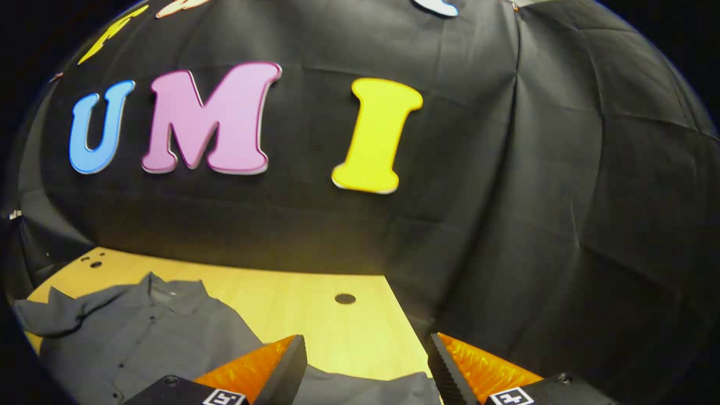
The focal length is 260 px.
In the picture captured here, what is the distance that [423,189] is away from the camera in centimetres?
65.7

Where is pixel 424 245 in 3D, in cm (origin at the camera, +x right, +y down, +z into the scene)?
(19.4, 14.4, 72.1)

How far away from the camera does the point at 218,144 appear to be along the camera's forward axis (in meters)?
0.524

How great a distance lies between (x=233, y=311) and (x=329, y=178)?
1.400ft

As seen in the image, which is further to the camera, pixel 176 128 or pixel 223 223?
pixel 223 223

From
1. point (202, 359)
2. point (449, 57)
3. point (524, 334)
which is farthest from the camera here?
point (449, 57)

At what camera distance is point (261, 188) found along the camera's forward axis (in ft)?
1.947

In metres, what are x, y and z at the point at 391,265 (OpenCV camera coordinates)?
(0.100, 0.224, 0.754)

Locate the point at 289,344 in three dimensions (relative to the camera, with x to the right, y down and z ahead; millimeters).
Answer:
(-42, 91, 118)

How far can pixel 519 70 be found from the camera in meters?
0.531

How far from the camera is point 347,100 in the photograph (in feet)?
1.796

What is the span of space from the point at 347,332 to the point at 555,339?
0.495m

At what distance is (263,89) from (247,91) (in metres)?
0.040

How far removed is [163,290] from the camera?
466 mm

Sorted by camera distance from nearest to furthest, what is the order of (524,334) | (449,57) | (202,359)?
(202,359), (524,334), (449,57)

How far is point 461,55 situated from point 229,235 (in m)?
0.855

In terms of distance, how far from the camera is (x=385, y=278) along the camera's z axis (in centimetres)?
76.2

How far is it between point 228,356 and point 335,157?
539mm

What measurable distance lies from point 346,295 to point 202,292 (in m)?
0.381

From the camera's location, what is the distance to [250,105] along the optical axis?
1.666 ft

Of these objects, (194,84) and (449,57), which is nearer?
(194,84)

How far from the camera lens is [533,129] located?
0.519 metres

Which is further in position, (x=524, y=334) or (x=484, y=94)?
(x=484, y=94)
